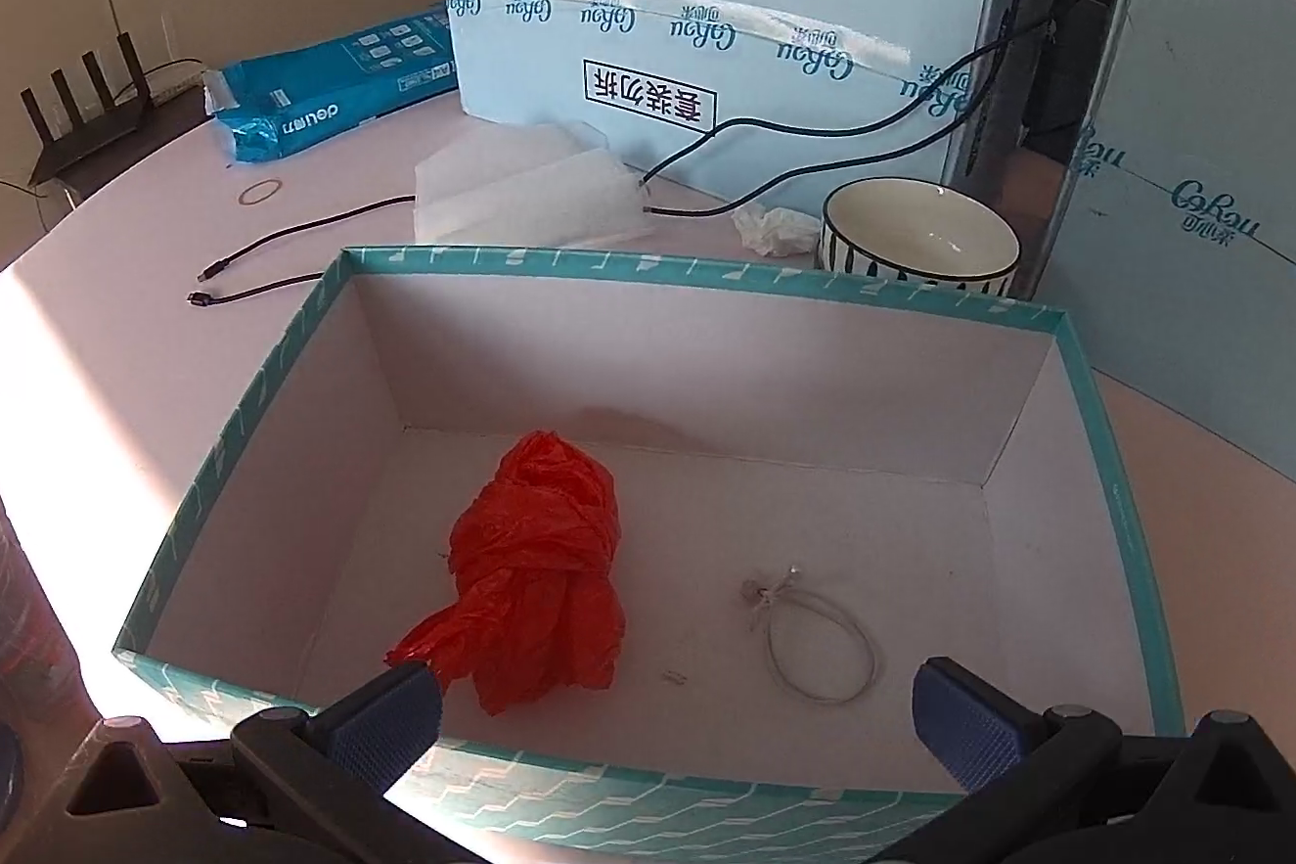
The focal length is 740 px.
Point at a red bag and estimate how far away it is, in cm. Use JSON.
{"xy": [533, 619], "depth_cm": 25.5}
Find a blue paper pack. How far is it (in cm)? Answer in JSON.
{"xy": [284, 103], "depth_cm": 57.2}
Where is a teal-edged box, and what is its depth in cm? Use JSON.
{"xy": [909, 443], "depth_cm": 33.7}
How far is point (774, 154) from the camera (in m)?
0.450
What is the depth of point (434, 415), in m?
0.359
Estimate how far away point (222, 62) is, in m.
1.329
